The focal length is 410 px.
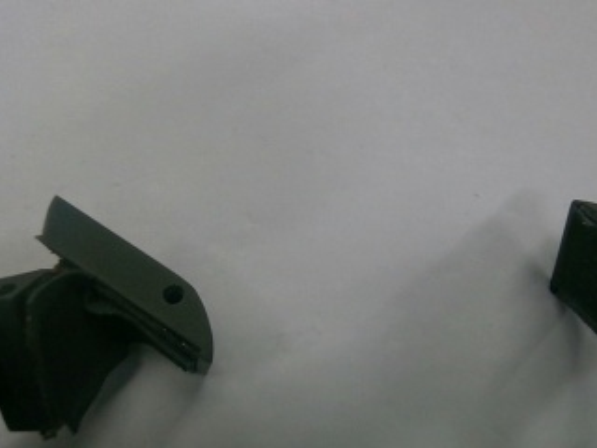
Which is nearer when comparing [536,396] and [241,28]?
[536,396]

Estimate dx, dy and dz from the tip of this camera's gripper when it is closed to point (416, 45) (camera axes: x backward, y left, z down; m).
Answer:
(-0.004, -0.017, -0.060)

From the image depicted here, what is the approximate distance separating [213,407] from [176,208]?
0.043 m

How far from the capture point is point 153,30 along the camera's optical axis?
0.368 feet

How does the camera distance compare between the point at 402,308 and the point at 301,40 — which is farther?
the point at 301,40

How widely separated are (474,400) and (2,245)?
0.105 m

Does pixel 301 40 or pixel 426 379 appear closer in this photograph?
pixel 426 379

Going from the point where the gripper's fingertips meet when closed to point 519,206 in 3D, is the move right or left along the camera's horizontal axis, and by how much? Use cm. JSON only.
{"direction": "right", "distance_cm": 3.8}

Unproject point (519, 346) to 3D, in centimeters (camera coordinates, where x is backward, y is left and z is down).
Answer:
(-8.6, -4.9, 2.7)

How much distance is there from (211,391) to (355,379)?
2.9 cm

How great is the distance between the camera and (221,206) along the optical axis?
0.095 m

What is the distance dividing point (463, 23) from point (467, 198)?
0.060 m

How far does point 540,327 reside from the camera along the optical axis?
88mm

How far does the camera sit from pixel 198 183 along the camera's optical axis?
0.097 meters

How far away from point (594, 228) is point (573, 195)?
3.6 centimetres

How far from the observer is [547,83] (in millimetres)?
114

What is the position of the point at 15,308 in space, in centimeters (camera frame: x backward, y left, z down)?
(-5.7, 3.8, 1.1)

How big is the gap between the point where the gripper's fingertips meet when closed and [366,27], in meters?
0.066

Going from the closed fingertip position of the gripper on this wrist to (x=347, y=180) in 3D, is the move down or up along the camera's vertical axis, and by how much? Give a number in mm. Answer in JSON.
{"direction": "up", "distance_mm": 18}

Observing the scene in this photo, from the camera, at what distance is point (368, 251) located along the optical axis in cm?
9.3

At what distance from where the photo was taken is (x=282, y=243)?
92 mm

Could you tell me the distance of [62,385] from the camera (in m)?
0.061

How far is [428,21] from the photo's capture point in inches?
4.72

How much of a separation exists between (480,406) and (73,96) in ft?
0.388

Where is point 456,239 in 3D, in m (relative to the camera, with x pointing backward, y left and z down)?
(-0.095, -0.038, 0.004)
